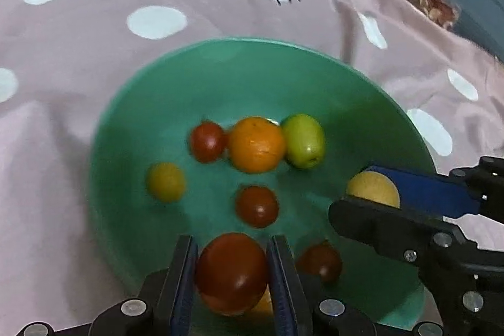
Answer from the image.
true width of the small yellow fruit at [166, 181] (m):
0.028
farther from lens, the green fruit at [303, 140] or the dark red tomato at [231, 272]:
green fruit
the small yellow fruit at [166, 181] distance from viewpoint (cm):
22.1
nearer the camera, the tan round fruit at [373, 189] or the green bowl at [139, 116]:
tan round fruit
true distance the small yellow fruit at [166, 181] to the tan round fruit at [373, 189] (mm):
139
